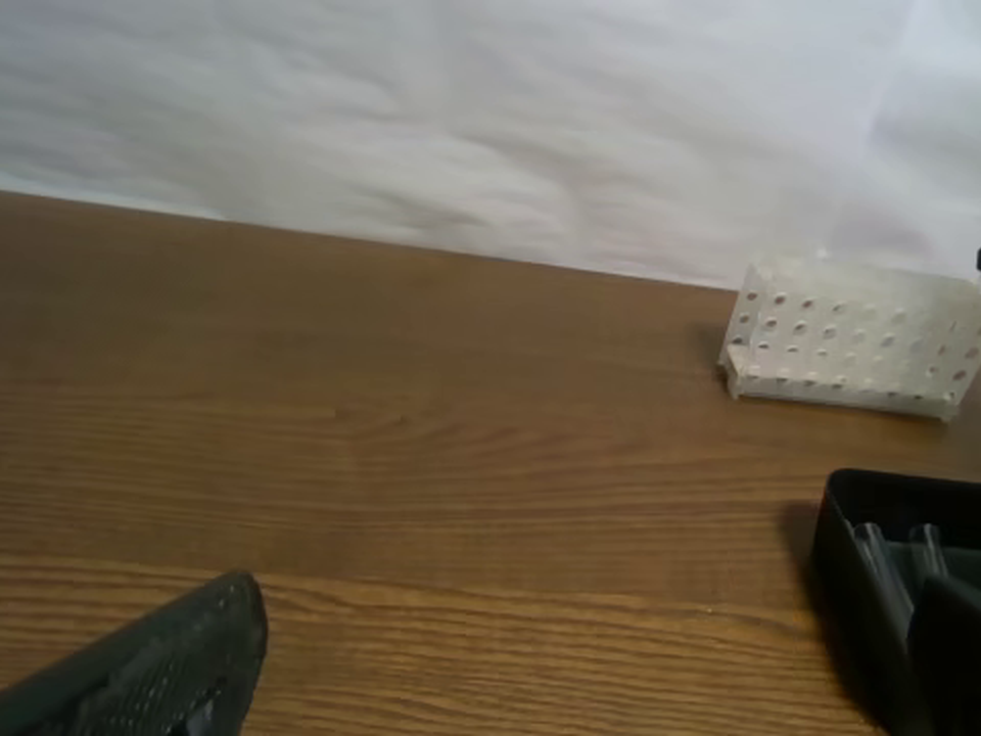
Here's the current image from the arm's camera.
the rack at (863, 340) left-right relation to gripper ... right
the rack at (863, 340) along-axis offset from the jaw tips (centimetres) ... 36.0
